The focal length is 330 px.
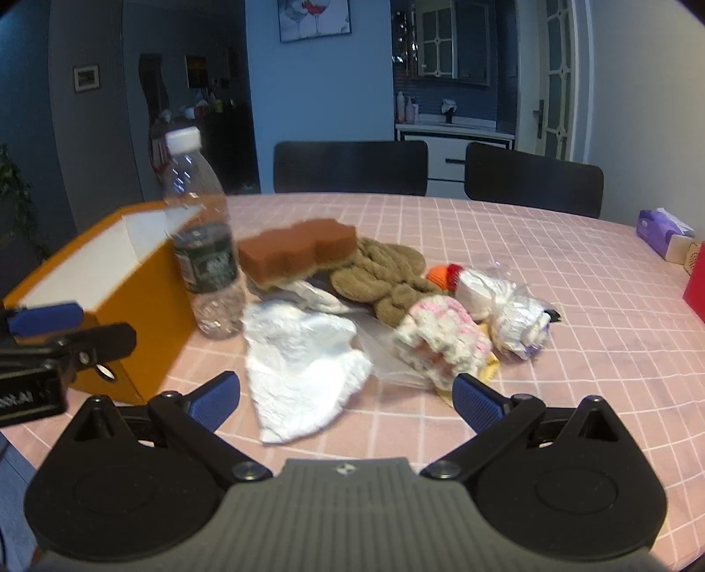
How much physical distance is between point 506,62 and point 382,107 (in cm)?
102.1

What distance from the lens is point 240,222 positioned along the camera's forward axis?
662 mm

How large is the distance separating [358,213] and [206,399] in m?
0.60

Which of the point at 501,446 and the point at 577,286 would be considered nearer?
the point at 501,446

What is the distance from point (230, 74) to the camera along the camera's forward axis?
3226 millimetres

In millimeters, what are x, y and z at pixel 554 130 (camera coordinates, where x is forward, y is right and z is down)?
(1402, 1142, -936)

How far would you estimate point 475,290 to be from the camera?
1.098 feet

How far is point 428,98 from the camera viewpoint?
213.1cm

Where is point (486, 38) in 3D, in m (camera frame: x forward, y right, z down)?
(1.742, 1.033, -1.957)

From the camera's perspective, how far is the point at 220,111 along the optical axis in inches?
112.03

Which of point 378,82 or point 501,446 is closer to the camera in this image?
point 501,446

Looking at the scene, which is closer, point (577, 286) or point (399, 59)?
point (577, 286)

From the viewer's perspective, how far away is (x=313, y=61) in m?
1.63

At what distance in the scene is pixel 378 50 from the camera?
1548 millimetres

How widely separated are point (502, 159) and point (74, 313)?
914 millimetres

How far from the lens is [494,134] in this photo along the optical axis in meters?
1.77

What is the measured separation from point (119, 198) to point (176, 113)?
43.02 inches
